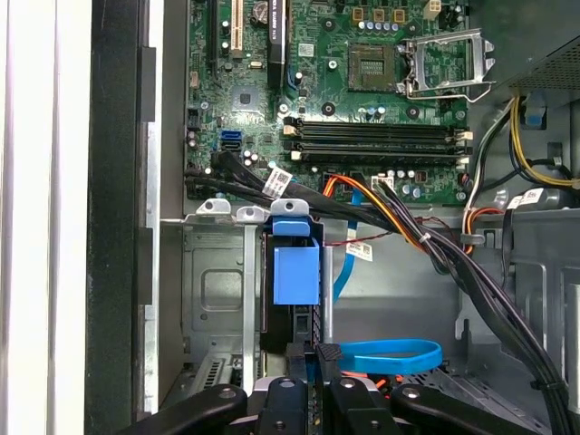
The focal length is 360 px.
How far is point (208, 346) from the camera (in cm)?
31.1
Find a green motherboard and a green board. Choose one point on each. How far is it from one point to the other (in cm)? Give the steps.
Green motherboard: at (343, 68), depth ≈ 31.2 cm
Green board: at (321, 44), depth ≈ 31.2 cm
Offset across the image ≈ 2.8 cm
Depth offset = 31.2 - 31.2 = 0.0 cm
Straight-line distance = sqrt(offset across the image^2 + depth offset^2) = sqrt(2.8^2 + 0.0^2) = 2.8 cm
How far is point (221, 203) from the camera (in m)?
0.161
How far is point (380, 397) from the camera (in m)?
0.108
